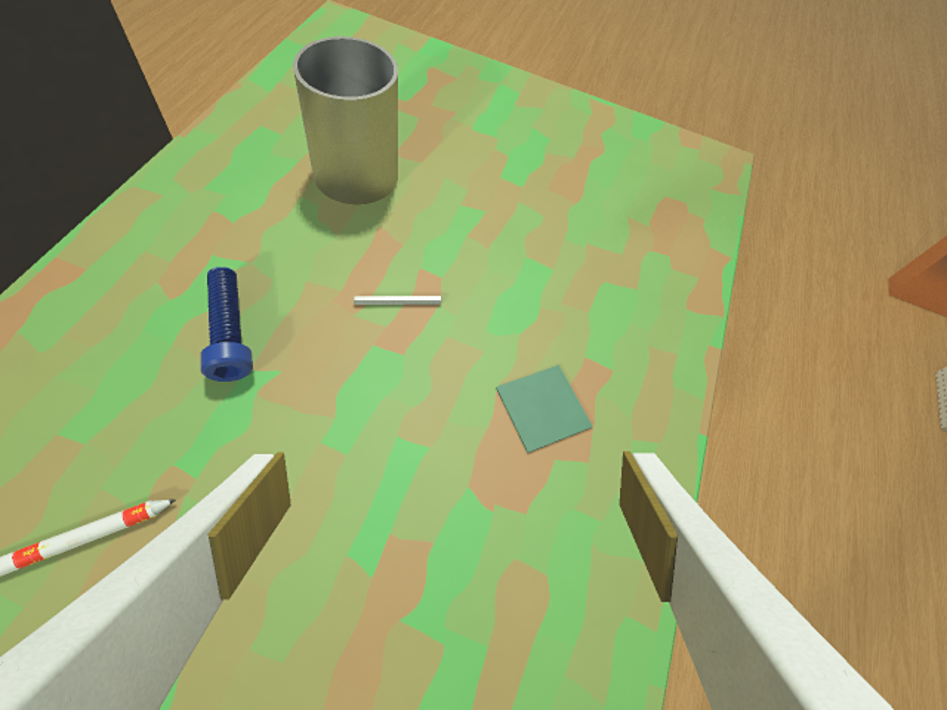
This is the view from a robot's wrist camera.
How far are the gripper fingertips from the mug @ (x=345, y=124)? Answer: 32.1 cm
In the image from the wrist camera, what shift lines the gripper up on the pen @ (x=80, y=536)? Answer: left: 21.6 cm, down: 10.9 cm
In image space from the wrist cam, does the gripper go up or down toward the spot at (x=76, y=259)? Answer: up
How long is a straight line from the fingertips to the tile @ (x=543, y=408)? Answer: 23.9 cm
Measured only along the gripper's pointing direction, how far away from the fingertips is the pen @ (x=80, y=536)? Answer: 12.0 cm
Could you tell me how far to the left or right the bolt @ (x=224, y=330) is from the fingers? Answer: left: 16.6 cm
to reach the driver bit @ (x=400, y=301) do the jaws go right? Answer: no
